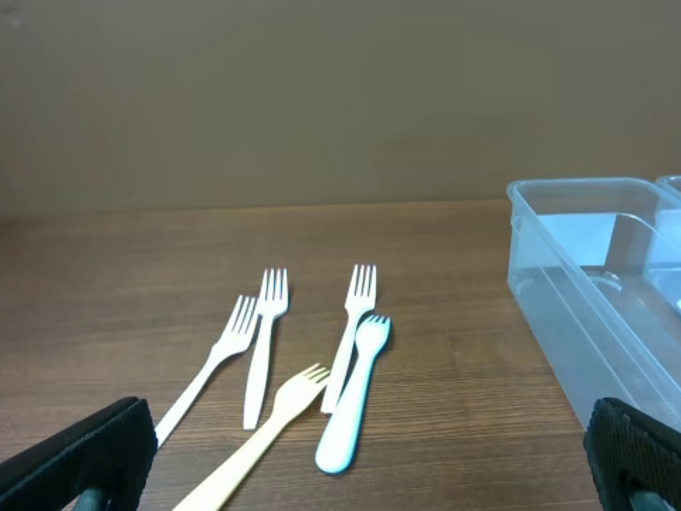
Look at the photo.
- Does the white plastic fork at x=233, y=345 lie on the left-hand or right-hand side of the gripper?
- Left.
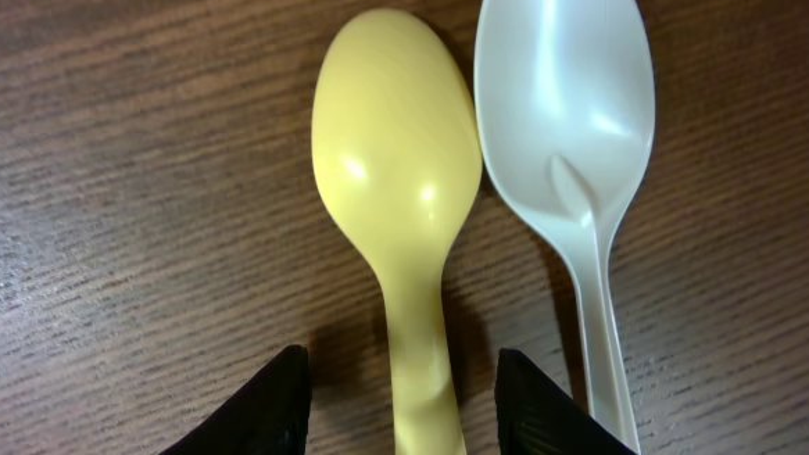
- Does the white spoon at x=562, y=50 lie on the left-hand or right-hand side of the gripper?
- Right.
